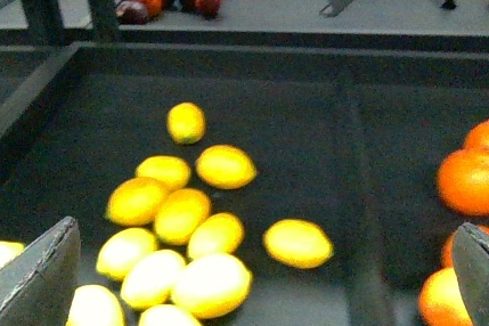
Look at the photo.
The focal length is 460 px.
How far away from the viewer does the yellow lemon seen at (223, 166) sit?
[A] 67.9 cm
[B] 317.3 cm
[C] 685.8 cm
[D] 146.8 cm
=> A
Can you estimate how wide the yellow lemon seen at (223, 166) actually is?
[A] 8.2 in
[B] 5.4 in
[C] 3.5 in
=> C
